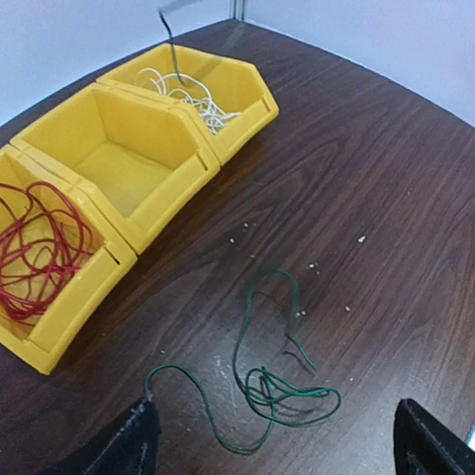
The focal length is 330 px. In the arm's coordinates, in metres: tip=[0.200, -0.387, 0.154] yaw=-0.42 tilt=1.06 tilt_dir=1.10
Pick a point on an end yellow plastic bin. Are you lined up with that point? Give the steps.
End yellow plastic bin: at (41, 345)
Where the gripper would land if lowered vertically: (255, 442)
Gap right in the picture ≈ -0.156 m
Gap up in the picture ≈ 0.042 m
Picture right, in the arm's axes = (cos(yaw), sin(yaw)) = (cos(-0.42), sin(-0.42)) = (0.913, -0.408)
Picture up, in the arm's axes = (-sin(yaw), cos(yaw)) = (0.408, 0.913)
Move = gap right × picture right + gap up × picture up = -0.156 × (0.913, -0.408) + 0.042 × (0.408, 0.913) = (-0.125, 0.102) m
Target = tip + move = (0.200, -0.387) + (-0.125, 0.102) = (0.075, -0.285) m
Length of the move = √((-0.125)² + 0.102²) = 0.161 m
Lined up (within 0.02 m)? 0.161 ≥ 0.02, so no
